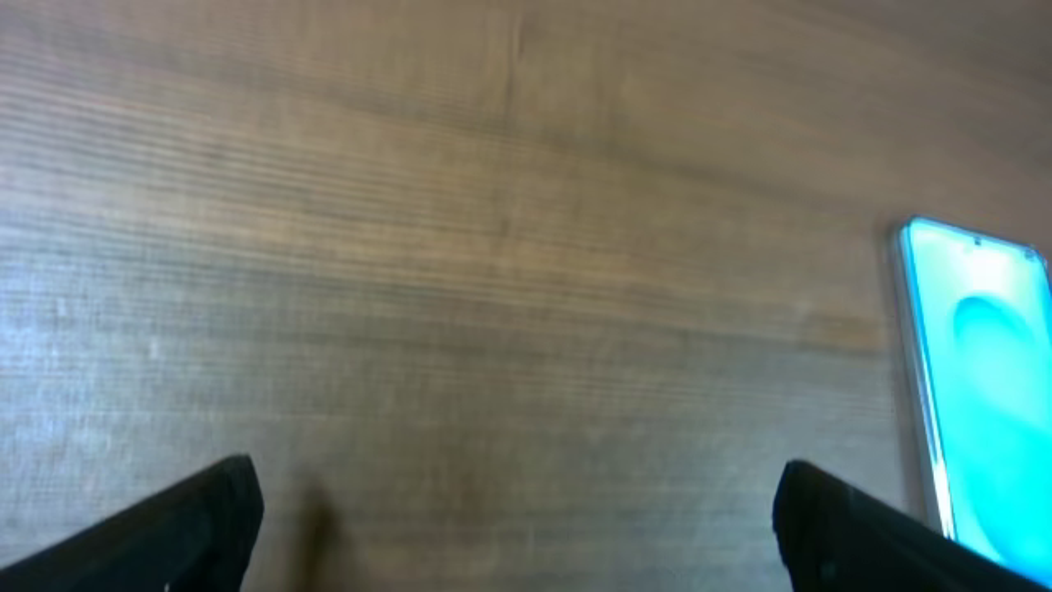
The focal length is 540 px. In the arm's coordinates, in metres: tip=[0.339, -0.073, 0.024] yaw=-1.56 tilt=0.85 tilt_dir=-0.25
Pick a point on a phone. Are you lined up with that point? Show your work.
Phone: pixel (973, 278)
Going straight down, the gripper lands at: (476, 488)
Gap right in the image ≈ 0.182 m
Gap up in the image ≈ 0.074 m
Image right, in the arm's axes = (cos(yaw), sin(yaw)) = (cos(-1.56), sin(-1.56)) = (0.011, -1.000)
Image up, in the arm's axes = (-sin(yaw), cos(yaw)) = (1.000, 0.011)
Move = gap right · image right + gap up · image up = 0.182 · (0.011, -1.000) + 0.074 · (1.000, 0.011) = (0.076, -0.181) m
New position = tip + move = (0.339, -0.073) + (0.076, -0.181) = (0.415, -0.254) m
Distance to move = √(0.076² + (-0.181)²) = 0.196 m
Lined up (within 0.02 m)? 0.196 ≥ 0.02, so no
